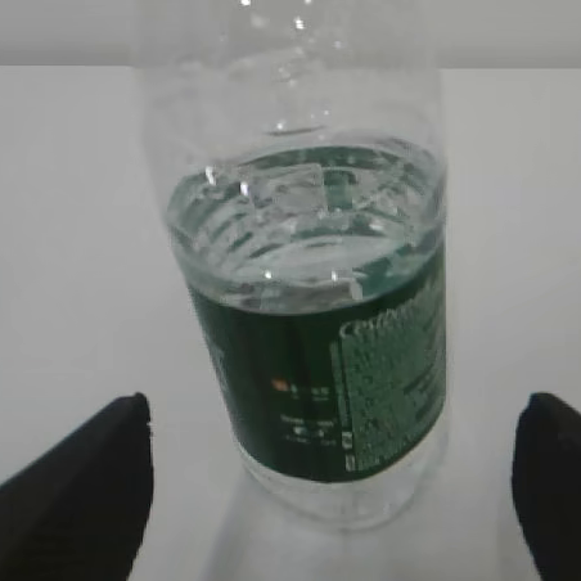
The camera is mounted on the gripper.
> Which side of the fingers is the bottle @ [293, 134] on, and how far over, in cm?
Best guess: 1.4 centimetres left.
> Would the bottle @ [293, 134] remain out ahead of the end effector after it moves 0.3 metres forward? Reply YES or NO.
NO.
